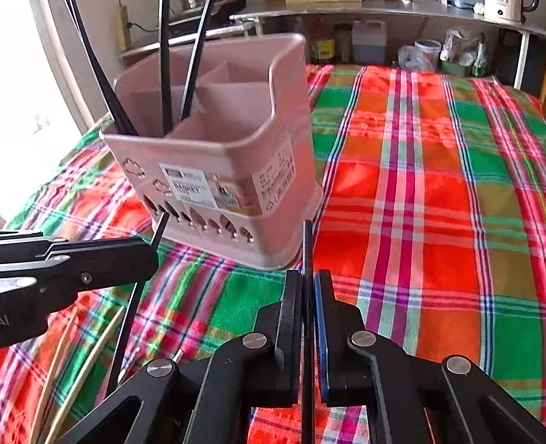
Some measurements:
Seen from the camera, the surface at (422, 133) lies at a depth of 30.3 centimetres.
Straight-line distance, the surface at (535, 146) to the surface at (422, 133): 15.0 centimetres.
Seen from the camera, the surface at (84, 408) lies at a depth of 16.8 centimetres.
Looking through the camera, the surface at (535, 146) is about 25.1 centimetres away.
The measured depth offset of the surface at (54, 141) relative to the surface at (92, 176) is 166.5 centimetres.
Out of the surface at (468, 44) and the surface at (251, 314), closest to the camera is the surface at (251, 314).
